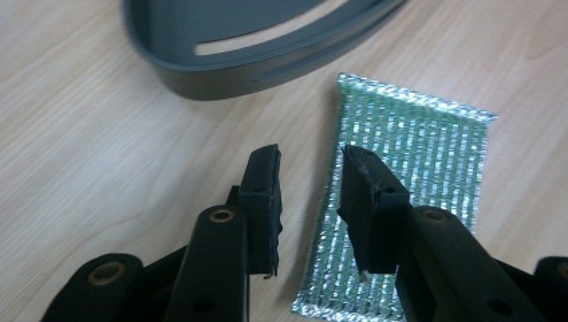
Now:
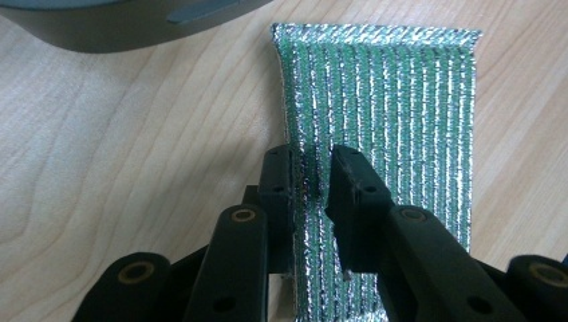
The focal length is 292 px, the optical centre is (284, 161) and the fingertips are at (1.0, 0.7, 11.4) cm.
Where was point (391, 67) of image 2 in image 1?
[417, 120]
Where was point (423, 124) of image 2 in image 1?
[436, 167]
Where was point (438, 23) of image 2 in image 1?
[458, 99]
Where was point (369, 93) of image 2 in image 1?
[396, 132]
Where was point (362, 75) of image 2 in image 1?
[393, 120]
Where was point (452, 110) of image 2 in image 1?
[462, 163]
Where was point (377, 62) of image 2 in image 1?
[407, 113]
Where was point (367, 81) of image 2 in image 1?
[397, 124]
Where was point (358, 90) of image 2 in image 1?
[388, 128]
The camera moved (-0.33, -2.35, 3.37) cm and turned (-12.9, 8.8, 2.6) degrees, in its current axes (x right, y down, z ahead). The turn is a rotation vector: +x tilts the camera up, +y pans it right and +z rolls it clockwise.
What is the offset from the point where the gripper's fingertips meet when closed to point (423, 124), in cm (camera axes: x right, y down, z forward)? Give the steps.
In image 1: (436, 167)
Lens distortion: small
With the camera's turn undone = (436, 167) rotated by (12.9, -8.8, -2.6) degrees = (384, 96)
Parallax in x = 384 - 423 = -39 px
Pixels from centre = 384 - 284 = 100 px
Depth = (focal length * move right - pixels from centre * move ahead) / parallax = (292 * (-0.33) - 100 * 3.37) / (-39) = (-96.36 - 337) / (-39) = -433.36 / (-39) = 11.1 cm
Right of the camera = (x - centre x) * depth / focal length = (423 - 284) * 11.1 / 292 = 5.3 cm
Down from the camera = (y - centre y) * depth / focal length = (124 - 161) * 11.1 / 292 = -1.4 cm
Offset = (right, down, depth) - fingertips = (5.3, -1.4, 11.1) - (1.0, 0.7, 11.4) = (4.3, -2.1, -0.3) cm
Between the fingers? no
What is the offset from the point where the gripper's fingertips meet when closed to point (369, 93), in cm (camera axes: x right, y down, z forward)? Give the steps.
In image 1: (396, 132)
Lens distortion: small
With the camera's turn undone = (396, 132) rotated by (12.9, -8.8, -2.6) degrees = (348, 62)
Parallax in y = 62 - 93 = -31 px
Pixels from centre = 62 - 161 = -99 px
Depth = (focal length * move down - pixels from centre * move ahead) / parallax = (292 * (-2.35) - (-99) * 3.37) / (-31) = (-686.2 - (-333.63)) / (-31) = -352.57 / (-31) = 11.4 cm
Right of the camera = (x - centre x) * depth / focal length = (369 - 284) * 11.4 / 292 = 3.3 cm
Down from the camera = (y - centre y) * depth / focal length = (93 - 161) * 11.4 / 292 = -2.7 cm
Offset = (right, down, depth) - fingertips = (3.3, -2.7, 11.4) - (1.0, 0.7, 11.4) = (2.3, -3.4, 0.0) cm
Between the fingers? no
